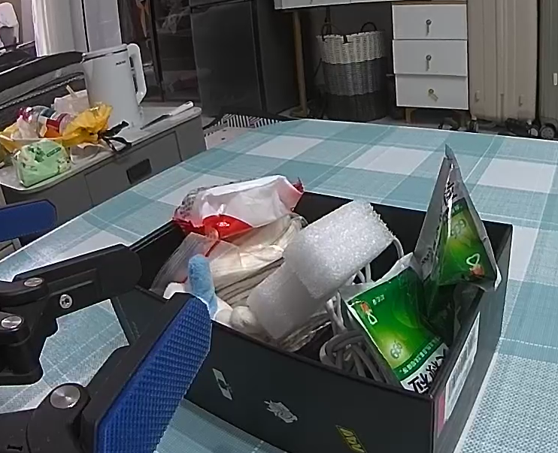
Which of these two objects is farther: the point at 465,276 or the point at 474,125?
the point at 474,125

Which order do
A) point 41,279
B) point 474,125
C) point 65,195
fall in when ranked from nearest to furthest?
point 41,279, point 65,195, point 474,125

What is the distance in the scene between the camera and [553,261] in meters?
0.285

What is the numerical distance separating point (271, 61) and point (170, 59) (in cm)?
91.2

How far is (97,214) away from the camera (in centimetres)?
47.4

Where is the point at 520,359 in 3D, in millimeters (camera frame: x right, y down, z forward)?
(125, 76, 218)

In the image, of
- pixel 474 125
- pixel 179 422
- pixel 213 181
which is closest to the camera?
pixel 179 422

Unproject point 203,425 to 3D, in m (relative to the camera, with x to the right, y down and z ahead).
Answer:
(-0.043, 0.101, 0.221)

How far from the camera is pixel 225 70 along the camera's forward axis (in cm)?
247.6

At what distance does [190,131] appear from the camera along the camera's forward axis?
1228 millimetres

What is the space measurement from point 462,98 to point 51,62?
6.121ft

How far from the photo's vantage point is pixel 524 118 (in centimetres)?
168.4

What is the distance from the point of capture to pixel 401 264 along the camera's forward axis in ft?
0.735

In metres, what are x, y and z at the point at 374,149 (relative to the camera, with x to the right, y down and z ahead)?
(0.114, -0.093, 0.542)

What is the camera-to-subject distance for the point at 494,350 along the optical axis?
0.222 meters

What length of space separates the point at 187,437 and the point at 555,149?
48.6 cm

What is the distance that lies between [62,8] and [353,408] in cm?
390.9

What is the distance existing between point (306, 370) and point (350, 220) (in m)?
0.056

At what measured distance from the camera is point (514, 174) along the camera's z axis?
42.3 cm

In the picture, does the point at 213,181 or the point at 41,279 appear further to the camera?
the point at 213,181

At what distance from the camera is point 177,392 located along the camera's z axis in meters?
0.092

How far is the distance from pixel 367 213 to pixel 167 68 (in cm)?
305.6

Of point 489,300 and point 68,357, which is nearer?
point 489,300
